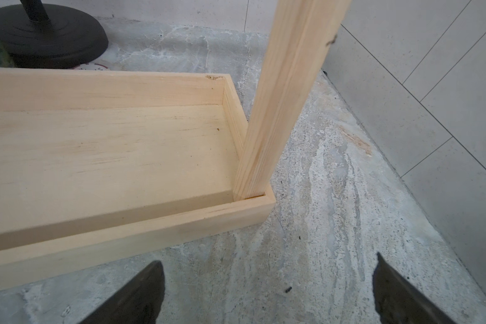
In gripper coordinates, the offset from the fingertips to the upright post at (300,65) is 1.3 centimetres right, 7.8 centimetres up and 2.8 centimetres forward.
